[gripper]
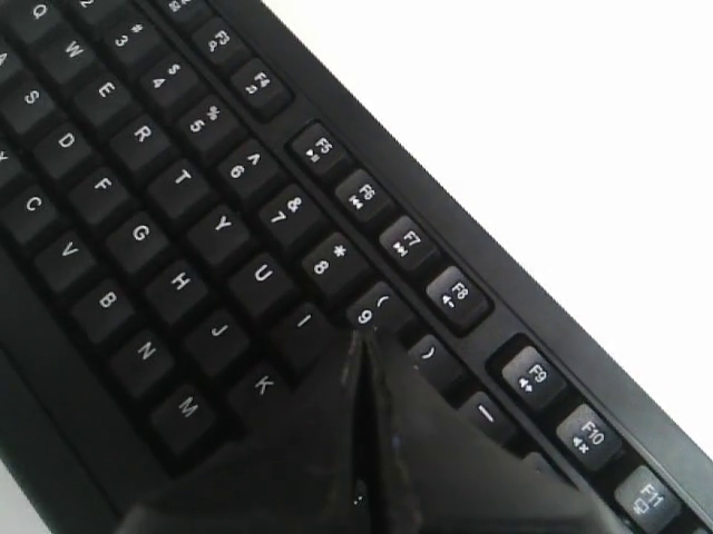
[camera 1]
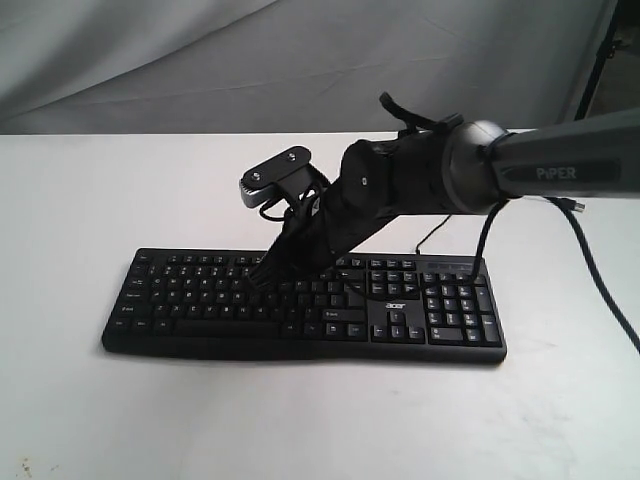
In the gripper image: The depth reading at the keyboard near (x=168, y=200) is 15.9cm.
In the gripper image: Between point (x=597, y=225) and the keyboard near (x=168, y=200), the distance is 13.3cm.
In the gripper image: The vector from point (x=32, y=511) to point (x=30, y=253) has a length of 7.4cm.
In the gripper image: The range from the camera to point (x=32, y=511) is 15.8cm.
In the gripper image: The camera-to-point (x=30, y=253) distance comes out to 16.0cm.
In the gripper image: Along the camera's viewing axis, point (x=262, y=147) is 16.1cm out.
